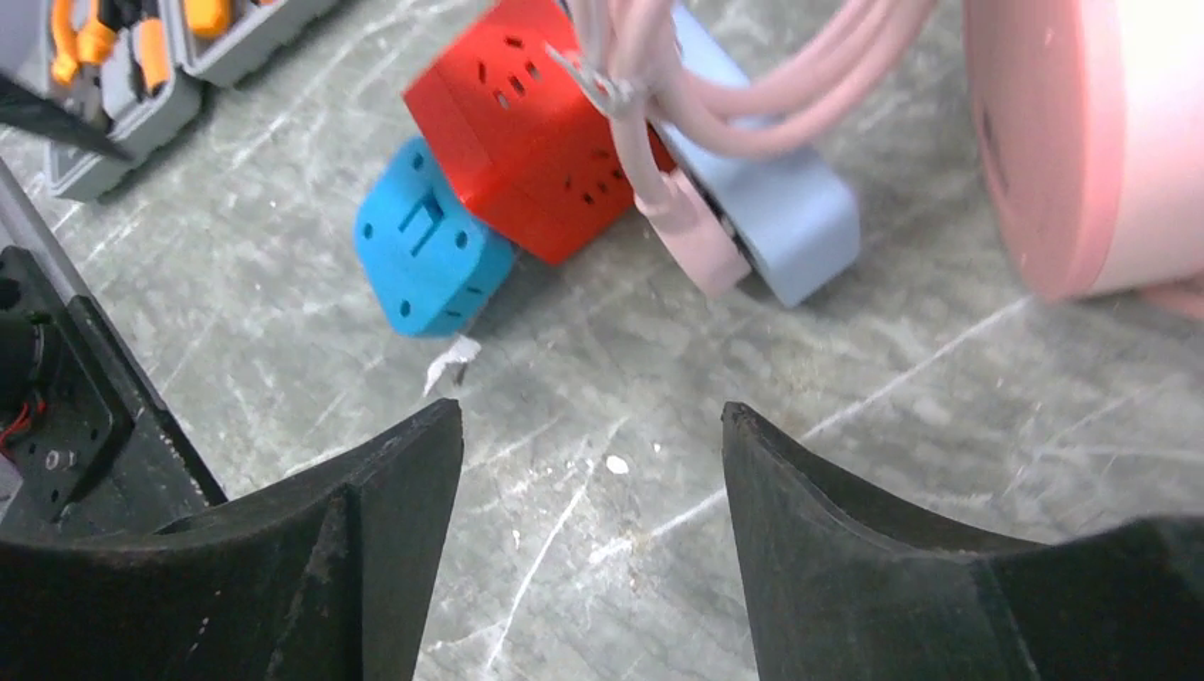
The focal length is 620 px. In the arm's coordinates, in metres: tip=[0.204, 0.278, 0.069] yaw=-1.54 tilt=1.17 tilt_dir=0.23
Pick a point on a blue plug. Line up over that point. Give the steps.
Blue plug: at (436, 261)
Spot straight below the gripper: (676, 436)
Gap right in the picture ≈ -0.072 m
Gap up in the picture ≈ 0.060 m
Picture right, in the arm's axes = (cos(yaw), sin(yaw)) = (cos(-1.54), sin(-1.54)) = (0.031, -1.000)
Picture up, in the arm's axes = (-sin(yaw), cos(yaw)) = (1.000, 0.031)
Move = gap right × picture right + gap up × picture up = -0.072 × (0.031, -1.000) + 0.060 × (1.000, 0.031) = (0.058, 0.074) m
New position = tip + move = (0.204, 0.278) + (0.058, 0.074) = (0.262, 0.352) m
Distance to move = √(0.058² + 0.074²) = 0.094 m
Lined up before the move (within 0.02 m)? 0.094 ≥ 0.02, so no
